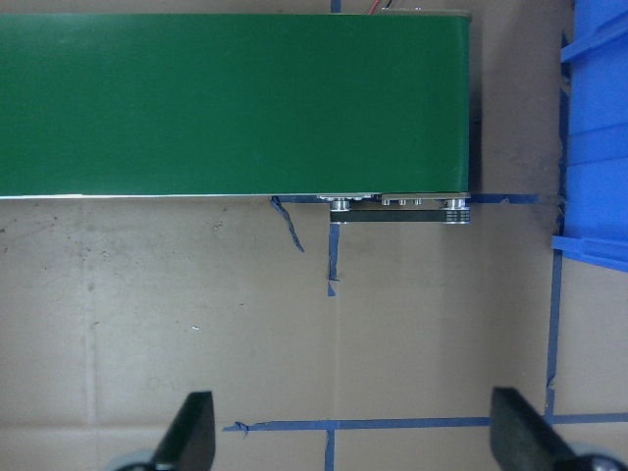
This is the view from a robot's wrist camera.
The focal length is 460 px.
<question>Depth-wise, the spot at pixel (340, 452) or the spot at pixel (432, 92): which comes first? Answer in JSON.</question>
<answer>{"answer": "spot at pixel (432, 92)"}</answer>
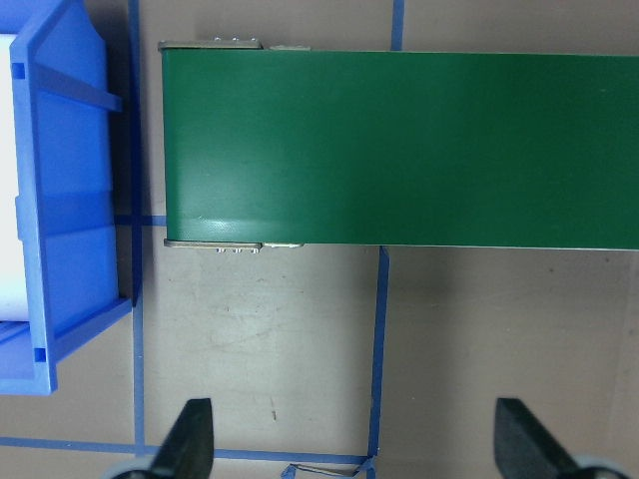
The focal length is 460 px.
<question>Depth-wise, the spot at pixel (54, 241) or the spot at pixel (176, 458): which comes first? Answer in JSON.</question>
<answer>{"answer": "spot at pixel (176, 458)"}</answer>
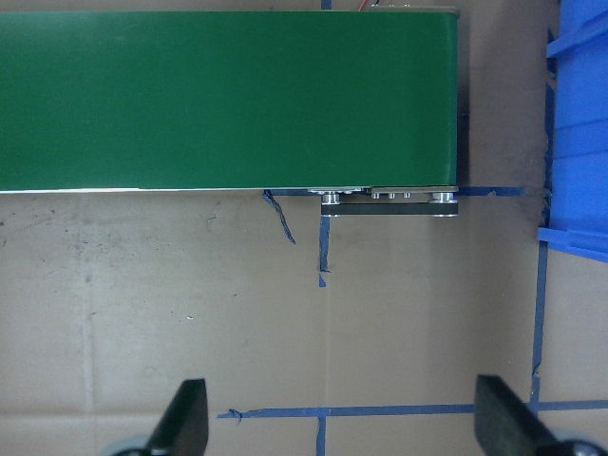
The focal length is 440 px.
<question>Depth-wise, the spot at pixel (77, 115) or the spot at pixel (504, 176): which comes first? Answer in JSON.</question>
<answer>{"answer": "spot at pixel (77, 115)"}</answer>
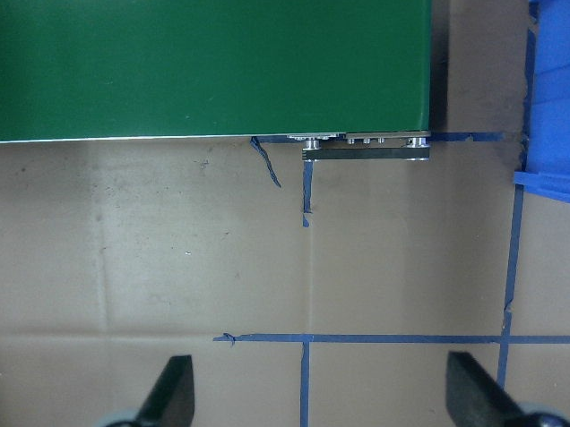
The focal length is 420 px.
<question>Depth-wise, the spot at pixel (426, 294) or the spot at pixel (425, 105): which comes first? Answer in JSON.</question>
<answer>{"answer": "spot at pixel (425, 105)"}</answer>
